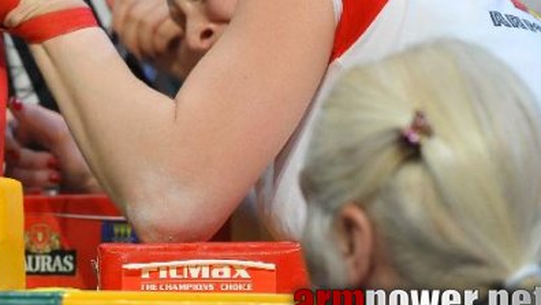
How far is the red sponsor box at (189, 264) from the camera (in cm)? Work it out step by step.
Endpoints: (98, 267), (304, 267)
Actual size ≈ 17.0 cm
Size in pixels = 304 − 98 = 206 px
Focal length ≈ 4760 px
Depth = focal length × actual size / size in pixels = 4760 × 17.0 / 206 = 392.8 cm
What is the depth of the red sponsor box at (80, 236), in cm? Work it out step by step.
Endpoints: (25, 240), (137, 240)
Actual size ≈ 10.3 cm
Size in pixels = 137 − 25 = 112 px
Depth = focal length × actual size / size in pixels = 4760 × 10.3 / 112 = 437.8 cm
